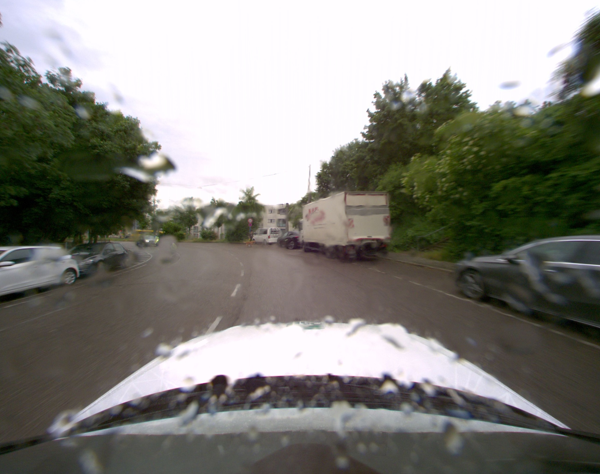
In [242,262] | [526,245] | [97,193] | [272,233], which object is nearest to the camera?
[526,245]

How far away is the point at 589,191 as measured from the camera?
20.1 feet

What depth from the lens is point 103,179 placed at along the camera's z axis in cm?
1366

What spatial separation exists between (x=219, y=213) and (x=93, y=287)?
31040 millimetres

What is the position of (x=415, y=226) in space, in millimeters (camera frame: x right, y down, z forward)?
(7578, -695, 15047)

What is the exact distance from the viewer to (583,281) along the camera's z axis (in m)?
3.16

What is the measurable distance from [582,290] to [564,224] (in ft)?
18.6

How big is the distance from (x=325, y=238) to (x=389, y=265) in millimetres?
4234

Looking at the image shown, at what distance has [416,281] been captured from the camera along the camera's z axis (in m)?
6.77

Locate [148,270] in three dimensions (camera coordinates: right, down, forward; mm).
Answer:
(-7440, 1620, 11411)

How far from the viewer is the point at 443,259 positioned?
10702 mm

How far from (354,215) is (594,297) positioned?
27.1 ft

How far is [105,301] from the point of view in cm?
576

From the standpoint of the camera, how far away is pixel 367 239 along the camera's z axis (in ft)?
36.4

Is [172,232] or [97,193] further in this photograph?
[172,232]

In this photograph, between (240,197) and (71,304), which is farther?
(240,197)

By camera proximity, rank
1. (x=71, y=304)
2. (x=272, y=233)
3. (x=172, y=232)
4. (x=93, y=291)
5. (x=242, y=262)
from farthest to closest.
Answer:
(x=172, y=232) > (x=272, y=233) > (x=242, y=262) > (x=93, y=291) > (x=71, y=304)

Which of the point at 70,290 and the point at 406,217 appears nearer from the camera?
the point at 70,290

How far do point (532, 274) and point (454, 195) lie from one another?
6651 millimetres

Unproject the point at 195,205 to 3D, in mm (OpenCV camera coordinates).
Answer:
(-18991, -5733, 41939)

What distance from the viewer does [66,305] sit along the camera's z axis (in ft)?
18.5

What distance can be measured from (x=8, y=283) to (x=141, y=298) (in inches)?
146

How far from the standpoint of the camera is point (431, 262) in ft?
31.8
